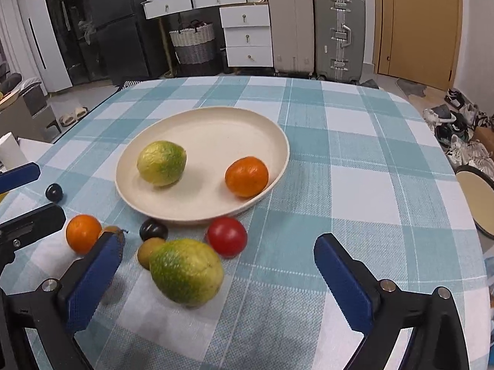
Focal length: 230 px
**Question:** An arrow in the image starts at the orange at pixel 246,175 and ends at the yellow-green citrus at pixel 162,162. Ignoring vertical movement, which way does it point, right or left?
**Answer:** left

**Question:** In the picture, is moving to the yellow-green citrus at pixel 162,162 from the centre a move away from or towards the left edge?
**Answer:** towards

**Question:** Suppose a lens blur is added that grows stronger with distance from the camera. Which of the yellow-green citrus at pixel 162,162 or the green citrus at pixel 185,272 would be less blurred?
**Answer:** the green citrus

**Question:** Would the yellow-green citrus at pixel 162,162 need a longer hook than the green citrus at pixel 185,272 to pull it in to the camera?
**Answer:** yes

